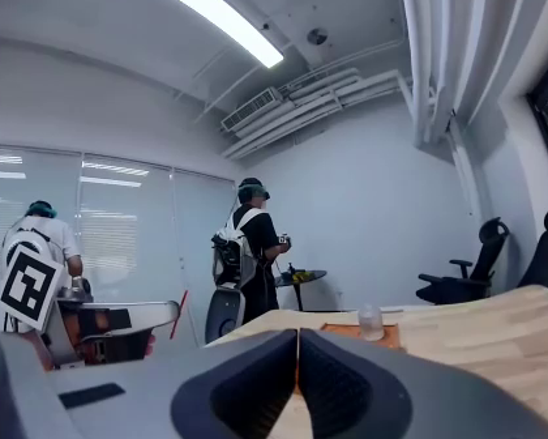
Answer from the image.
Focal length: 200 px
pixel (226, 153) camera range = 2.94 meters.
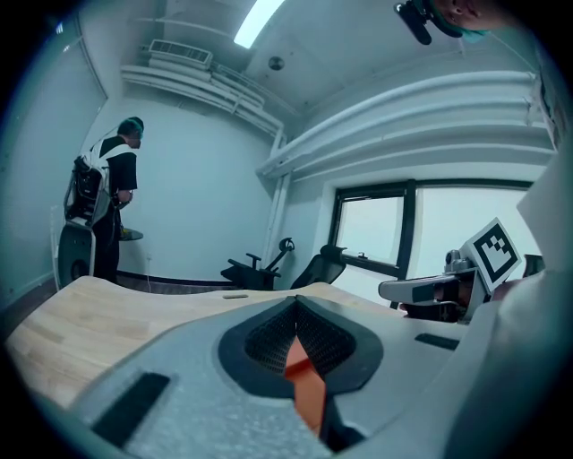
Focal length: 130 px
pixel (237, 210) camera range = 1.99 meters.
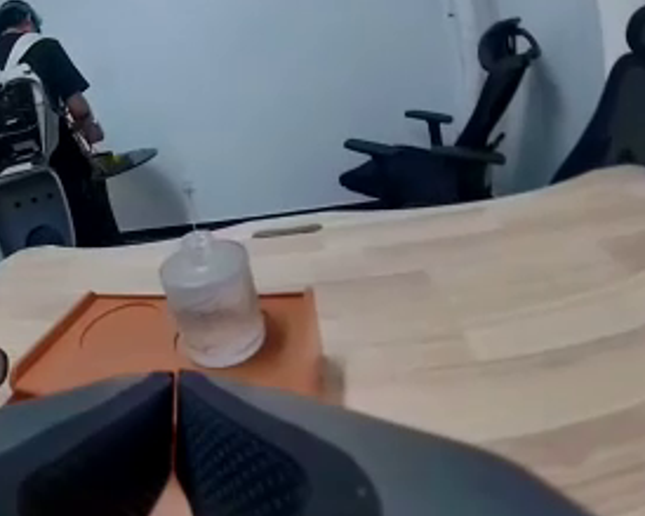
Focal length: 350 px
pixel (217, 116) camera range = 1.93 meters.
